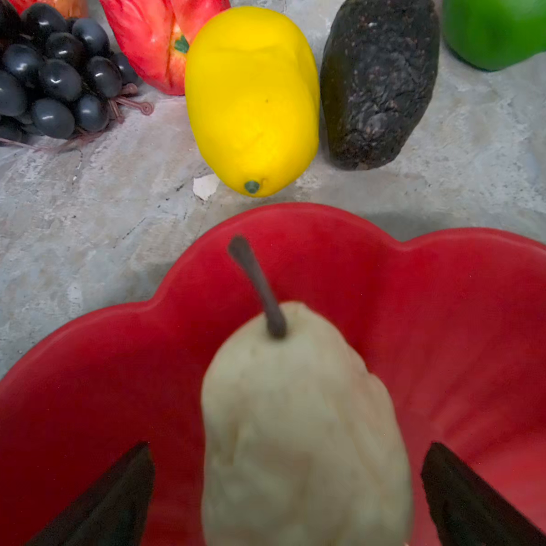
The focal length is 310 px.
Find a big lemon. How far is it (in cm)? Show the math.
Pixel: (252, 89)
Opposite edges: (186, 103), (319, 99)
Size in pixels = √((319 - 186)² + (103 - 99)²) = 133 px
Actual size ≈ 5.8 cm
Distance from the camera = focal length × actual size / size in pixels = 310 × 5.8 / 133 = 13.5 cm
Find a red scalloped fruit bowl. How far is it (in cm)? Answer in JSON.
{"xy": [518, 365], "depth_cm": 10.8}
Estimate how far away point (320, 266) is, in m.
0.118
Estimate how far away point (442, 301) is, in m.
0.112
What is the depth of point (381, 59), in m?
0.134
